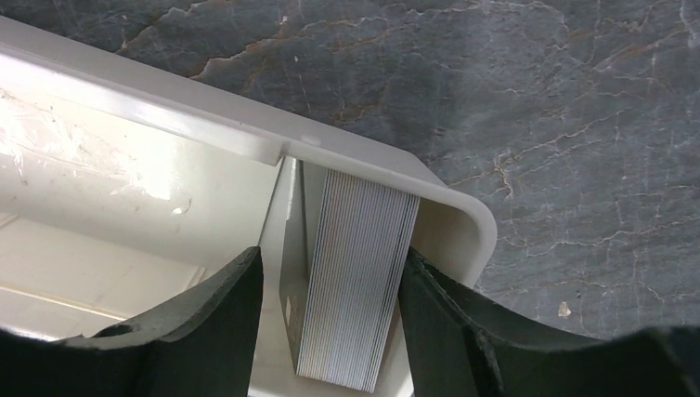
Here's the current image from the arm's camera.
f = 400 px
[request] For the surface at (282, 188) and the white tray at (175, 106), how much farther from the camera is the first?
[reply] That's about 3 in.
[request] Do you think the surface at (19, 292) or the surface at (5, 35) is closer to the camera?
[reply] The closer one is the surface at (5, 35).
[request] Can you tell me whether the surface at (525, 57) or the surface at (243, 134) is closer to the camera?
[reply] The surface at (243, 134) is closest.
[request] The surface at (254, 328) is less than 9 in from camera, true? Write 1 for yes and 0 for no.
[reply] 1
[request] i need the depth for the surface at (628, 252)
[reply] Around 8 in.
